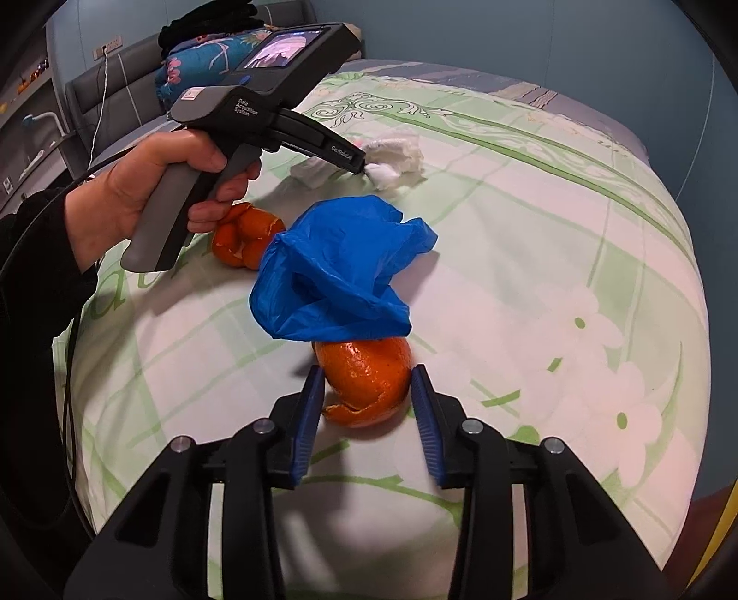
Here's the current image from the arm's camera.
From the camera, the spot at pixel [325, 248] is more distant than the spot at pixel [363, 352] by two centimetres.
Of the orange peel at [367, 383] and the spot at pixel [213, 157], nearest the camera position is the orange peel at [367, 383].
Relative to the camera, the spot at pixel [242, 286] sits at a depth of eighteen centimetres.
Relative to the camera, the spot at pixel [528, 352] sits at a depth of thirteen centimetres.
